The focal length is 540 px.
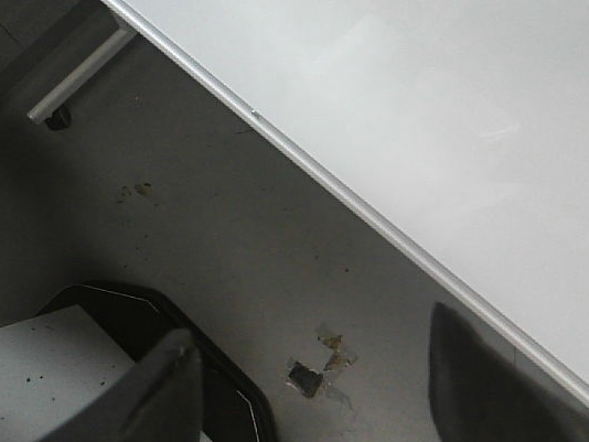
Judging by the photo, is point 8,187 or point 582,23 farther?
point 8,187

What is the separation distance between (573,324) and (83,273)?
0.994m

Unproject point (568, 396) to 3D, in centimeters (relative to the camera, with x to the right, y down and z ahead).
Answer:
(23.0, 14.7, 45.5)

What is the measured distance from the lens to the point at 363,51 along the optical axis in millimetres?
382

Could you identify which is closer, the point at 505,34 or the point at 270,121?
the point at 505,34

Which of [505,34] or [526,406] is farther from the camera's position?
[505,34]

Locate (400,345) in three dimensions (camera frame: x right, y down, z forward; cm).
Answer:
(21.1, 24.7, 107.6)

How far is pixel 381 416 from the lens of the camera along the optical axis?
104.5 centimetres

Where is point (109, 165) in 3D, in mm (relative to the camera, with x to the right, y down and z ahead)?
(-407, -122, 1214)

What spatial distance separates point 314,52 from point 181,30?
0.150m

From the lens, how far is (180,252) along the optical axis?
3.788 ft

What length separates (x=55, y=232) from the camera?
1.178 meters

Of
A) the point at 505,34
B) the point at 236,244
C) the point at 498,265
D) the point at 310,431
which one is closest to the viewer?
the point at 505,34

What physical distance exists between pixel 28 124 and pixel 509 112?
3.858 feet

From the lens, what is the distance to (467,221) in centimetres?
40.4

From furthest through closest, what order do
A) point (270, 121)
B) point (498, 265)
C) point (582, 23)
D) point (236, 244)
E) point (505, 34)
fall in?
point (236, 244)
point (270, 121)
point (498, 265)
point (505, 34)
point (582, 23)

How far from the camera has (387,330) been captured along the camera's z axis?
1085 millimetres

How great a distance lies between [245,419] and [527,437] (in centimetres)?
94.2

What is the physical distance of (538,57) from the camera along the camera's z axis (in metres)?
0.309

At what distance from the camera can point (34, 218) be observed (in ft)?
3.898

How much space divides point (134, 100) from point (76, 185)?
230 mm

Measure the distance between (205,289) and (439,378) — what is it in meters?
1.051

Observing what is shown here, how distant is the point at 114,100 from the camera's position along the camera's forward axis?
125.3 cm
